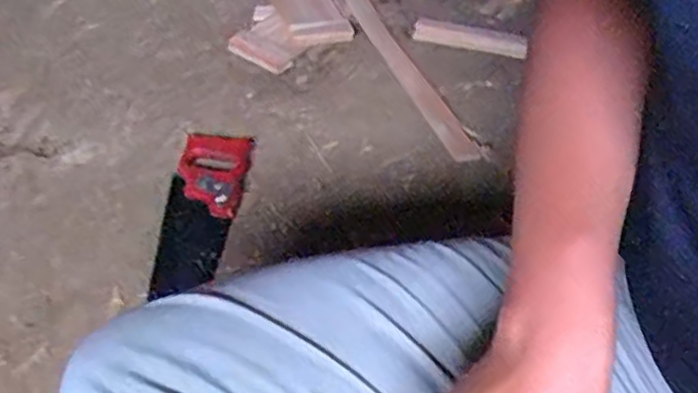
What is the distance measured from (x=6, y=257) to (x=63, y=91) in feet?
1.03

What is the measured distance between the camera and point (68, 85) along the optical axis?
104.0 centimetres

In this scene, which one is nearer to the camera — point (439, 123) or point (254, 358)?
point (254, 358)

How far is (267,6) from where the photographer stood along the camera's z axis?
3.535 ft

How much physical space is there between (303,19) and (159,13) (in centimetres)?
26.1

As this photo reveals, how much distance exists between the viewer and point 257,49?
3.401 feet

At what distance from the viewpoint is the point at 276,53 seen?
1033mm

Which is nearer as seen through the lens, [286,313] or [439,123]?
[286,313]

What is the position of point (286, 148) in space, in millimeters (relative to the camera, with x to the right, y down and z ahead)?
(-82, -64, 902)

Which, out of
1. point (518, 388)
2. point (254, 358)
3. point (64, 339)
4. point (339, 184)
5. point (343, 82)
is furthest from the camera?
point (343, 82)

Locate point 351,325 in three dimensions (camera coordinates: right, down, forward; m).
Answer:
(0.002, 0.078, 0.409)

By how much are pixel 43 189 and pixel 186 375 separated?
627 mm

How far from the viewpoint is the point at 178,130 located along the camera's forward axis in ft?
3.12

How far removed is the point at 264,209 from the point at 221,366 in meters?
0.44

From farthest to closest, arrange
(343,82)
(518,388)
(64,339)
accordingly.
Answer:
(343,82) > (64,339) > (518,388)

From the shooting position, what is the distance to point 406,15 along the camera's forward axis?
1.08 meters

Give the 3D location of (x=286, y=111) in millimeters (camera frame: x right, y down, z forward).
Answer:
(-87, -120, 952)

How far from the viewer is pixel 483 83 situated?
963 mm

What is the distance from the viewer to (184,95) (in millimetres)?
1018

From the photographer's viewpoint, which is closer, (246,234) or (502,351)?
(502,351)

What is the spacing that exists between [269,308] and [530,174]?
0.18 meters

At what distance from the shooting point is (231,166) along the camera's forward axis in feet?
2.92

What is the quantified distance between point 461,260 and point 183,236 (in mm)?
442
